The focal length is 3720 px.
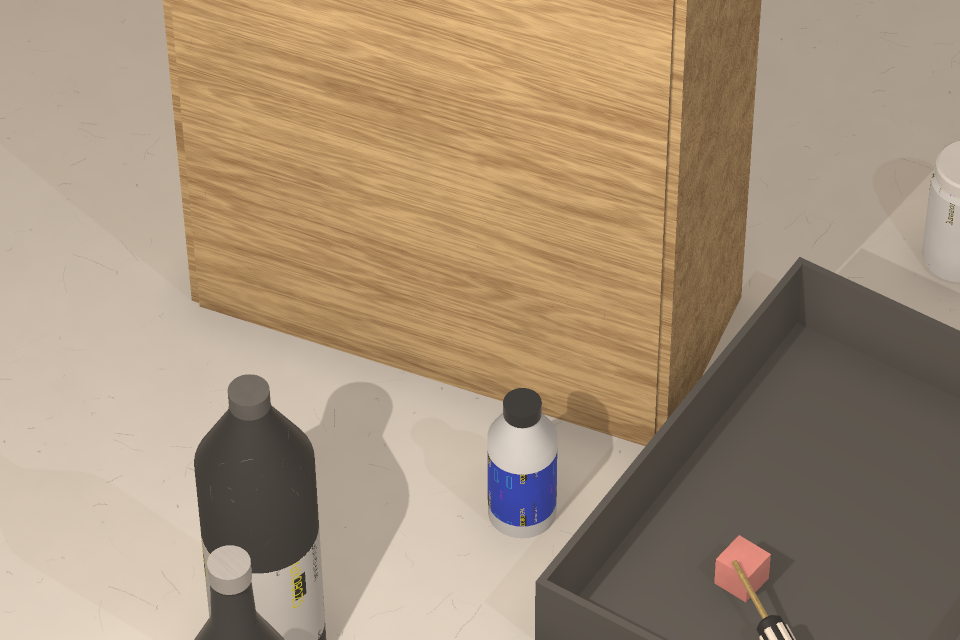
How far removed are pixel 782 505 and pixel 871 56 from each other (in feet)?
1.72

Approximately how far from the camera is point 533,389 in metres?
3.02

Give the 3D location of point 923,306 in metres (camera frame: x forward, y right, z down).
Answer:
(3.115, 0.371, -0.011)

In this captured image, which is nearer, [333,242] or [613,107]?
[613,107]

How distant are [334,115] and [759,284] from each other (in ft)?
1.48

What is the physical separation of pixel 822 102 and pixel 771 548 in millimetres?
505

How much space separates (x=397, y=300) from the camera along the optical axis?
9.872 feet

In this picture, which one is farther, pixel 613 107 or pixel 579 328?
pixel 579 328

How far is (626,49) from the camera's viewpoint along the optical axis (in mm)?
2696

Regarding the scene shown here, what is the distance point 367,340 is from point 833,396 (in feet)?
1.26

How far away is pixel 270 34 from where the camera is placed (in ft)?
9.31

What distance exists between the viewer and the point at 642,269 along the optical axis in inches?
112.68

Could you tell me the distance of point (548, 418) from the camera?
3036 mm

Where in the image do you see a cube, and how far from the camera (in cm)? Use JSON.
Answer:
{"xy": [748, 563], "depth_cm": 289.3}

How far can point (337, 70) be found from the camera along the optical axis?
2.84 meters

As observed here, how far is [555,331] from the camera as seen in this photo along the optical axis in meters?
2.96

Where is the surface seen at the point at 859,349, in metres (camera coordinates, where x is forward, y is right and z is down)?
(3.075, 0.313, 0.024)
